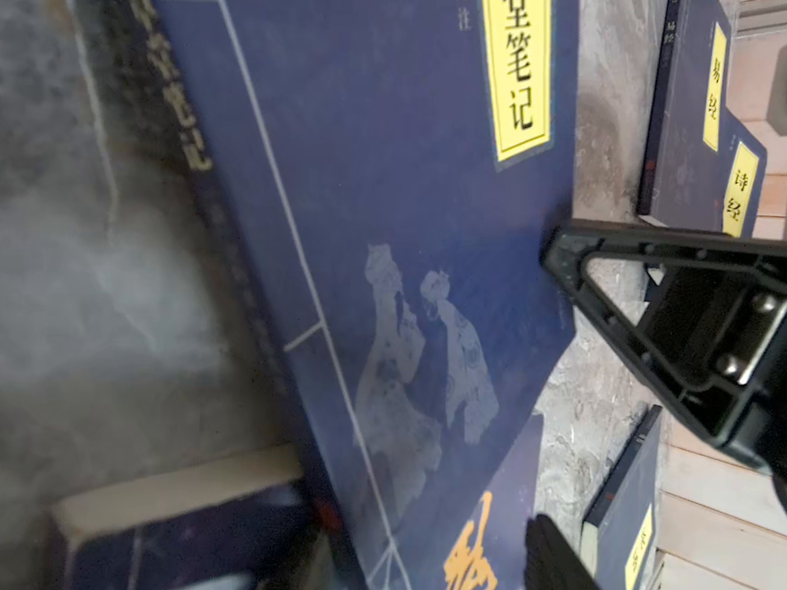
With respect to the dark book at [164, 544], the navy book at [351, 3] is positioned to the right in the frame.
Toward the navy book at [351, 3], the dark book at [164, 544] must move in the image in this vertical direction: up.
